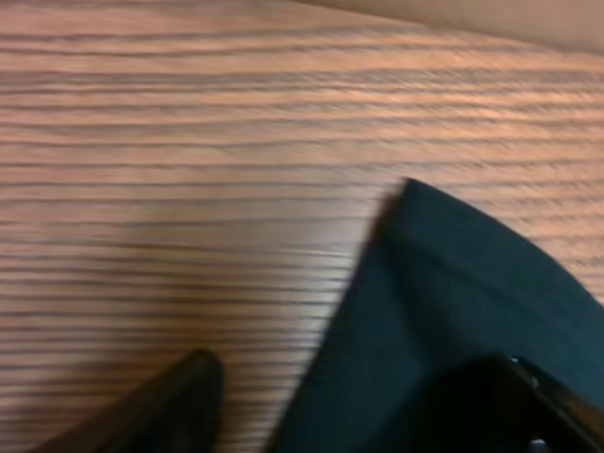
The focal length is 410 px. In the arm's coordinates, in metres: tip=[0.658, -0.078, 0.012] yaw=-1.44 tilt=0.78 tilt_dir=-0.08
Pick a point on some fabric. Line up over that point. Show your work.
Fabric: pixel (459, 296)
Going straight down, the gripper lands at: (346, 369)
Gap right in the image: about 0.033 m
Gap up in the image: about 0.021 m
Image right, in the arm's axes = (cos(yaw), sin(yaw)) = (cos(-1.44), sin(-1.44)) = (0.130, -0.991)
Image up, in the arm's axes = (-sin(yaw), cos(yaw)) = (0.991, 0.130)
Move = gap right * image right + gap up * image up = 0.033 * (0.130, -0.991) + 0.021 * (0.991, 0.130) = (0.025, -0.030) m
New position = tip + move = (0.658, -0.078) + (0.025, -0.030) = (0.683, -0.108) m
Distance to move = sqrt(0.025^2 + (-0.030)^2) = 0.039 m
Lined up before the move (within 0.02 m)? 0.039 >= 0.02, so no
